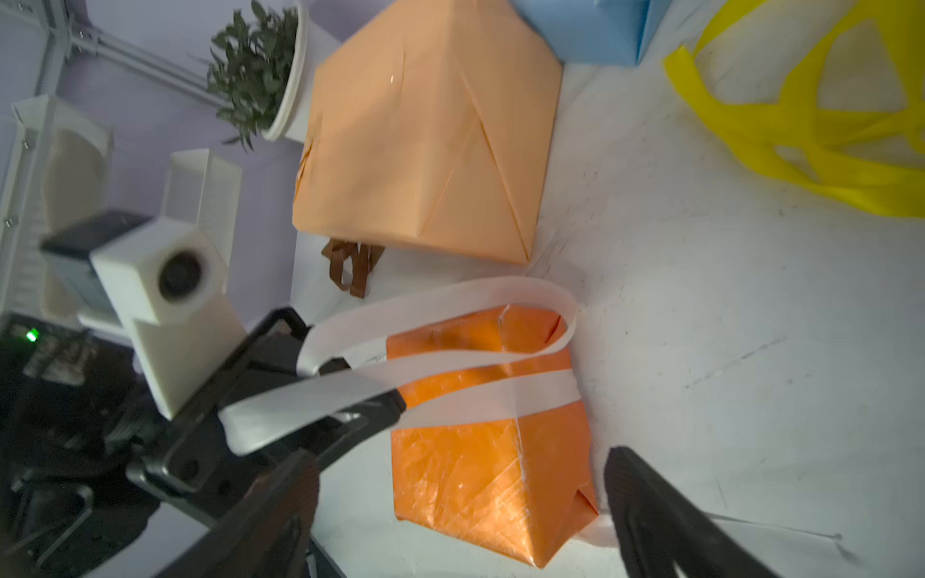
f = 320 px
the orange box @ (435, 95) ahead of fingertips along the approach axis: 0.158 metres
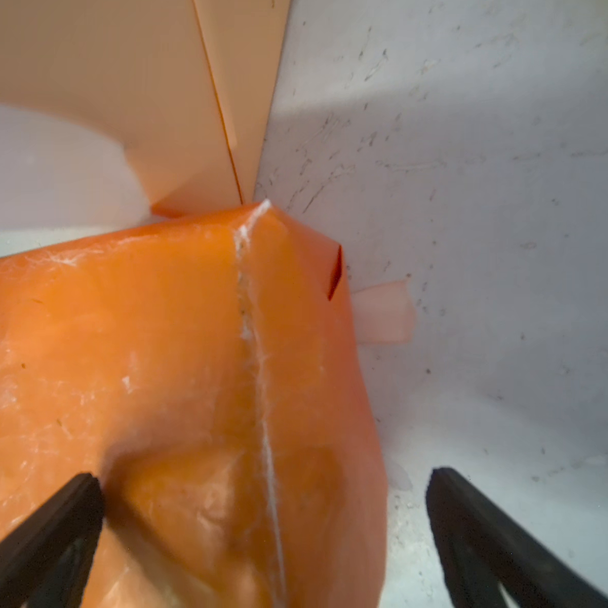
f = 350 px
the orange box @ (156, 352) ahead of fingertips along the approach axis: 0.008 metres
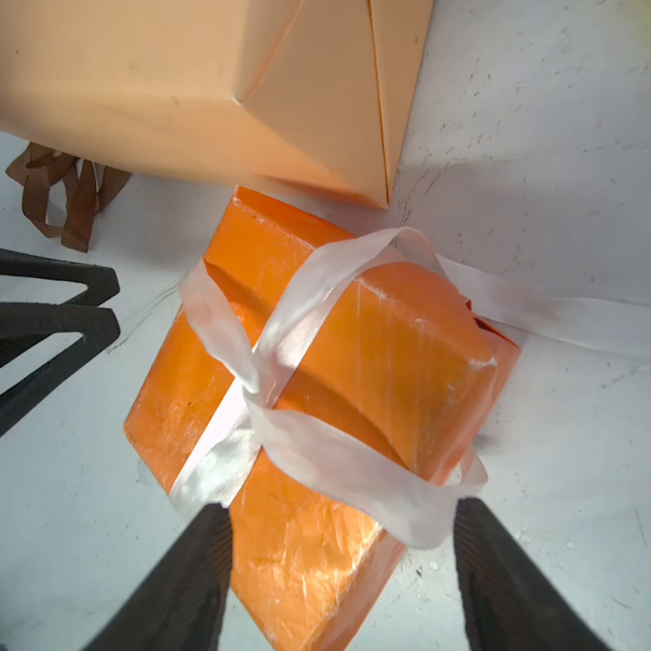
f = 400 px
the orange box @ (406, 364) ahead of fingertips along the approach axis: 0.046 metres
